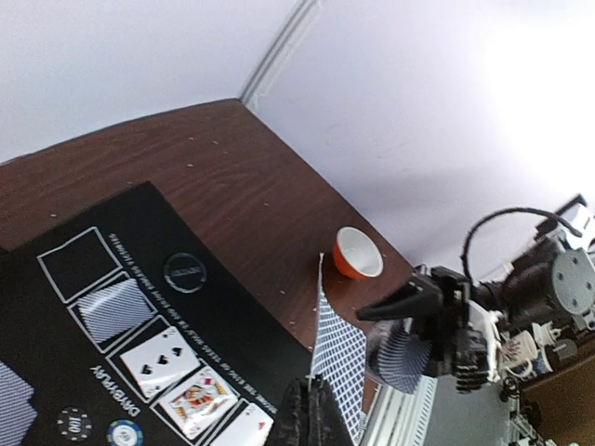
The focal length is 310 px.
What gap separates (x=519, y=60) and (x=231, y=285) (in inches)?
30.32

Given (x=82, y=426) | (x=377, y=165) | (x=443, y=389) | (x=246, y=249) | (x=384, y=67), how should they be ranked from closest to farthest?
(x=82, y=426) → (x=246, y=249) → (x=443, y=389) → (x=384, y=67) → (x=377, y=165)

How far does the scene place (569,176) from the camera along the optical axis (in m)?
0.579

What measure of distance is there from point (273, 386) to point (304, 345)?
0.319 ft

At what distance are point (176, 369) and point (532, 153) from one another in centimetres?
83.9

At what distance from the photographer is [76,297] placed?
306 millimetres

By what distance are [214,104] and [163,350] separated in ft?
2.045

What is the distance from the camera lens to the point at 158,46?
45.5cm

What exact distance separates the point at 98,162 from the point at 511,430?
119.1 cm

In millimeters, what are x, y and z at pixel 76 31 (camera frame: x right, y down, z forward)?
(-321, -281, 292)

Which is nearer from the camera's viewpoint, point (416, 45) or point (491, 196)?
point (416, 45)

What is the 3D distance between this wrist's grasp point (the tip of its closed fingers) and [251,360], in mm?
344

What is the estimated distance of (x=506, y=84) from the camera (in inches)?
22.45

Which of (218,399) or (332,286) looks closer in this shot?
(218,399)

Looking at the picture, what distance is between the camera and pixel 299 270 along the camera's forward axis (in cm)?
57.4

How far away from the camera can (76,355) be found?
27.0 cm

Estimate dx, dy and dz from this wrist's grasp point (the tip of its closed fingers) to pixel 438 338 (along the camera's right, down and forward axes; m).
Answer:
(0.123, 0.047, 0.171)

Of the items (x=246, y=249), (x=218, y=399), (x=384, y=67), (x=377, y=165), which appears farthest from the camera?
(x=377, y=165)

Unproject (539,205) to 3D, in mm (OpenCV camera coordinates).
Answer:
(596, -68, 645)

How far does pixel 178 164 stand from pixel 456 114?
0.632 metres

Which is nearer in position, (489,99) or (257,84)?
(489,99)

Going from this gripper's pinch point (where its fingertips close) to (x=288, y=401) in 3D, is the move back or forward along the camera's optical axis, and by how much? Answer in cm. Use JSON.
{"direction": "back", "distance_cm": 1.8}

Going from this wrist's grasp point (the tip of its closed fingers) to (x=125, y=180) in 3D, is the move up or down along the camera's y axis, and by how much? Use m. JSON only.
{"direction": "up", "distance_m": 0.138}

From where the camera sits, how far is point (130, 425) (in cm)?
26.4

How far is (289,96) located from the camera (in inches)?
32.49

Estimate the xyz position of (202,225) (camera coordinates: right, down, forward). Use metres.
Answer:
(-0.173, -0.012, 0.500)

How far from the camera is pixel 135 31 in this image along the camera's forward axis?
0.382 meters
